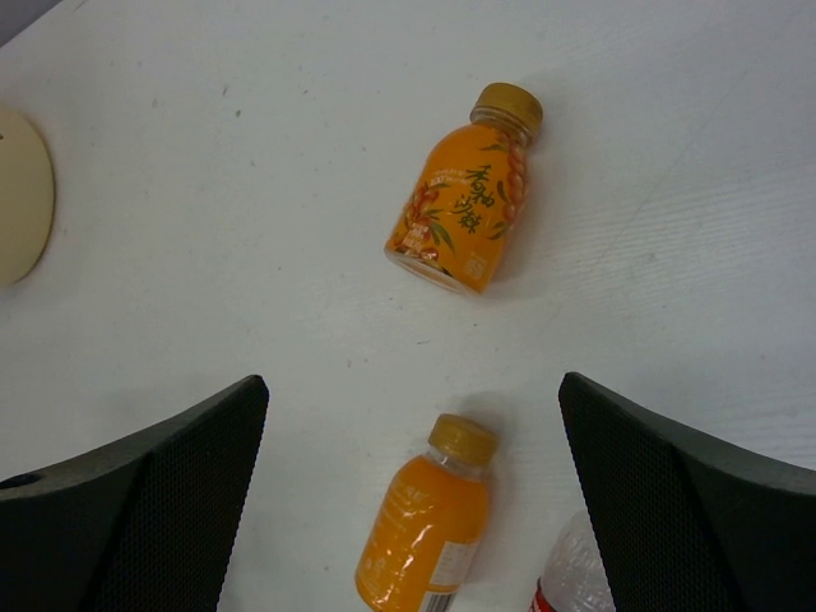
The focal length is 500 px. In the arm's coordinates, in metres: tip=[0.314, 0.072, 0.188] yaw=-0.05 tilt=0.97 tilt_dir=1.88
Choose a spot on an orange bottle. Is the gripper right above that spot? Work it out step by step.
Orange bottle: pixel (431, 519)
Going straight down, the gripper lands at: (549, 346)
Gap right in the image ~ -0.053 m
Gap up in the image ~ -0.098 m
Image right, in the arm's axes = (cos(yaw), sin(yaw)) = (cos(-0.05), sin(-0.05)) = (0.999, -0.050)
Image up, in the arm's axes = (-sin(yaw), cos(yaw)) = (0.050, 0.999)
Move = gap right * image right + gap up * image up = -0.053 * (0.999, -0.050) + (-0.098) * (0.050, 0.999) = (-0.058, -0.095) m
Target = tip + move = (0.314, 0.072) + (-0.058, -0.095) = (0.256, -0.023) m
Distance to move = sqrt((-0.058)**2 + (-0.095)**2) = 0.111 m
Lined up (within 0.02 m)? 0.111 >= 0.02, so no
